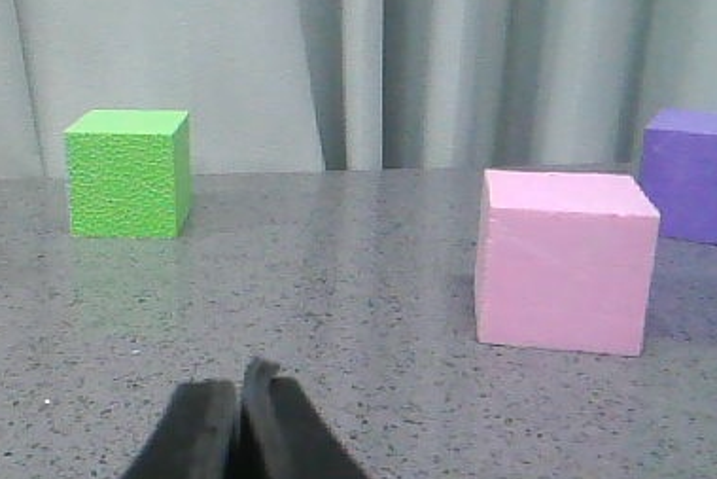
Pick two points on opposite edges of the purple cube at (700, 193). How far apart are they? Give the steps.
True size ≈ 7.0 cm
Endpoints: (694, 239), (712, 114)
Size in pixels = √((712 − 694)² + (239 − 114)²) = 126 px
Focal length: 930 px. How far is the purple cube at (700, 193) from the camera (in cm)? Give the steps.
Depth = focal length × true size / size in pixels = 930 × 7.0 / 126 = 51.7 cm
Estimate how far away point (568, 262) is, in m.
0.37
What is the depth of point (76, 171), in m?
0.51
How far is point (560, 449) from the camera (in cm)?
30.8
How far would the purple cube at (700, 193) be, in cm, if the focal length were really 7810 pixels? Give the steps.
Depth = focal length × true size / size in pixels = 7810 × 7.0 / 126 = 433.9 cm
